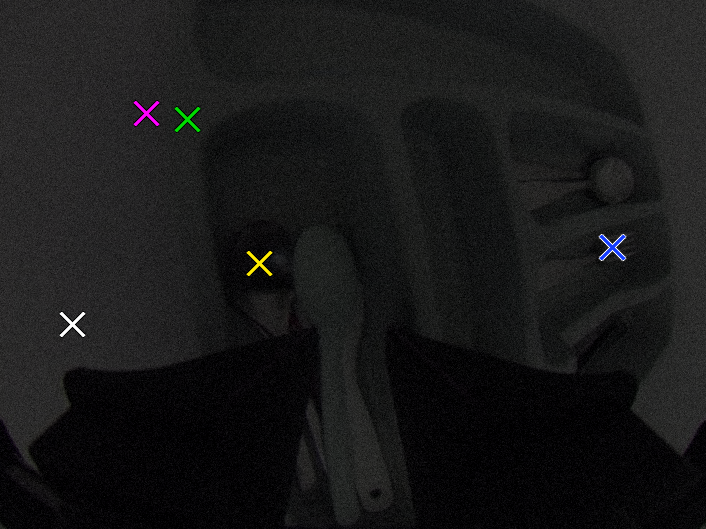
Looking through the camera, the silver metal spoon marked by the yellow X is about 4.4 inches away.
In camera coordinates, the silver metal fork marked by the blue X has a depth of 8.8 inches.
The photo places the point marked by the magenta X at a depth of 4.2 inches.
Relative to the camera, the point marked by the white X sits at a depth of 3.7 inches.
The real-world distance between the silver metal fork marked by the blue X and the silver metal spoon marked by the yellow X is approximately 10.9 inches.
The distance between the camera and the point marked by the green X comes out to 3.4 inches.
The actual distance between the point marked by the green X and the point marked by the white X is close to 3.6 inches.
